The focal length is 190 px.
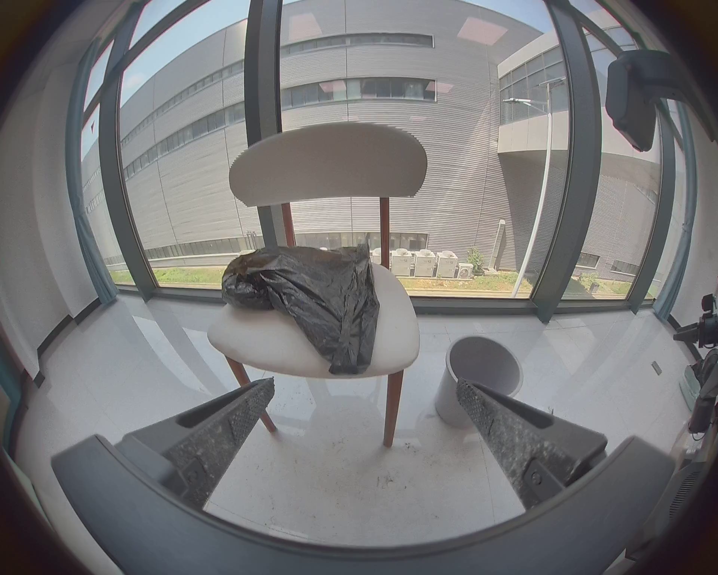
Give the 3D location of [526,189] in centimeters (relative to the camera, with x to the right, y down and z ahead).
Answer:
(81.3, -48.0, 69.9)

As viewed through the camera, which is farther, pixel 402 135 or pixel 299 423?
pixel 299 423

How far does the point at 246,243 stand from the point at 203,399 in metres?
0.793

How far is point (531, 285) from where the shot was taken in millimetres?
945

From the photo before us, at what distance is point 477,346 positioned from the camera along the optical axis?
0.549 meters

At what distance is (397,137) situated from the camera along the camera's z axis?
341mm

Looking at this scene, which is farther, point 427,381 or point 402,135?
point 427,381

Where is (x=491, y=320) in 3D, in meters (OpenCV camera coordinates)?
(0.725, 0.177, 0.934)

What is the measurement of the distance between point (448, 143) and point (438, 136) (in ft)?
0.182

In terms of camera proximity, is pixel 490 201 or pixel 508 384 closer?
pixel 508 384

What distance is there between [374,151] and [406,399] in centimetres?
73.5

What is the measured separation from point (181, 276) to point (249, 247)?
75.4 cm

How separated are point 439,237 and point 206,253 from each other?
135.7 cm

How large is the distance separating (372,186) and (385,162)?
0.065m

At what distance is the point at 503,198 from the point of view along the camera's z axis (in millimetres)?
747

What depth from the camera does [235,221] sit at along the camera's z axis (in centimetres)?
91.2

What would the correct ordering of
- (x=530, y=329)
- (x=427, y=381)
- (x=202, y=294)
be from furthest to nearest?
(x=202, y=294), (x=530, y=329), (x=427, y=381)

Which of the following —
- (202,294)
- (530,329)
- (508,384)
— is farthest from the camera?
(202,294)

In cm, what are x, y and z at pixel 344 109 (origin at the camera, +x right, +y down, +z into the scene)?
(-5.8, -75.0, 63.8)

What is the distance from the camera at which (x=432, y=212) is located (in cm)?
82.8

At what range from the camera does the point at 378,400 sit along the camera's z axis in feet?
2.037

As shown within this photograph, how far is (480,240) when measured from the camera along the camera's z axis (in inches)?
33.94

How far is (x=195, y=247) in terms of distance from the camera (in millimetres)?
1014
